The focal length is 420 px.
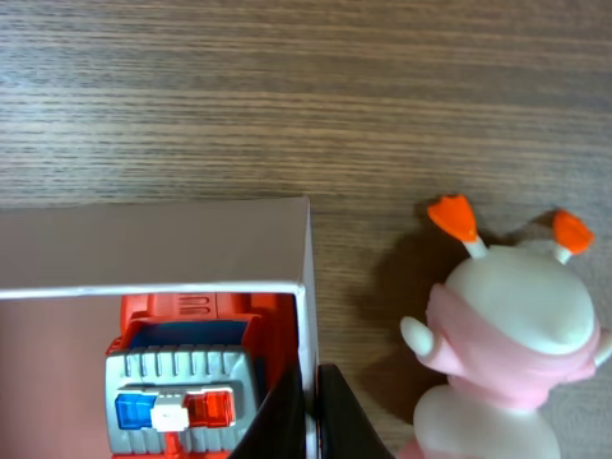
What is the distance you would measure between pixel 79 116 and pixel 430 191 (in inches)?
5.45

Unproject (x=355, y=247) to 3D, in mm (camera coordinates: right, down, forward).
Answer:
(20, 8, 168)

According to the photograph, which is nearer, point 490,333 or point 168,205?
point 490,333

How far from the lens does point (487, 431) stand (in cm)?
14.2

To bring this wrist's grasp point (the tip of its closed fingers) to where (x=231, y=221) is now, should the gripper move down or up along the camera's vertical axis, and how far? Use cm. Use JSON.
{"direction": "up", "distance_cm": 3.7}

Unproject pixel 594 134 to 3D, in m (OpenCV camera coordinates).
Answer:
(0.112, -0.037, 0.156)

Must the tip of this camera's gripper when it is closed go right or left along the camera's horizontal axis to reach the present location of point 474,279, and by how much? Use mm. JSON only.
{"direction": "right", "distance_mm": 56}

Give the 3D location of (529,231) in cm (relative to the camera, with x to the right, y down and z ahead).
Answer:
(9.1, 0.1, 16.5)

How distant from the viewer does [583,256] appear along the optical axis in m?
0.167

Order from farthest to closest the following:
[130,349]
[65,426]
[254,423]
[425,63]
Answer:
[65,426], [425,63], [130,349], [254,423]

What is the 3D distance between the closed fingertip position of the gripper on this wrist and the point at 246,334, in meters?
0.028

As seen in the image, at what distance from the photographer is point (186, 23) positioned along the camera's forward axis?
0.495 feet

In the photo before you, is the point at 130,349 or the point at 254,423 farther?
the point at 130,349

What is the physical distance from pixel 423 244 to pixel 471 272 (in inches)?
1.05

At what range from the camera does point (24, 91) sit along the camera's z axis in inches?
6.21

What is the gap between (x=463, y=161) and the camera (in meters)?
0.159

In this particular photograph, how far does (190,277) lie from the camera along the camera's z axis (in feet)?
0.293

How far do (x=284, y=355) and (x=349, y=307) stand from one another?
5.4cm

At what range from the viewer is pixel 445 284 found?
0.154m

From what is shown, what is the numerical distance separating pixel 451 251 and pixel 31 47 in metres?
0.179

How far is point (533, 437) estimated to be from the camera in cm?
14.1

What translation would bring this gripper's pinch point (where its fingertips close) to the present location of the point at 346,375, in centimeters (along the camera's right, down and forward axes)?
(1.5, 3.0, 8.7)

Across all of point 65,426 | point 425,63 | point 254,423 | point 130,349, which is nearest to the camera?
point 254,423

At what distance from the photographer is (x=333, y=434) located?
0.204ft

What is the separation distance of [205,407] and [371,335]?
88 millimetres

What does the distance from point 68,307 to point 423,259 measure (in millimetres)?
150
